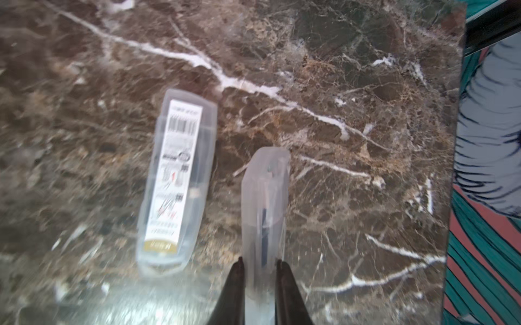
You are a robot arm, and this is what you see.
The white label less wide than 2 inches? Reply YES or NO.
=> YES
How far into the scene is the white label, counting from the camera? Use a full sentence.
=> The distance between the lens and the white label is 5.7 inches.
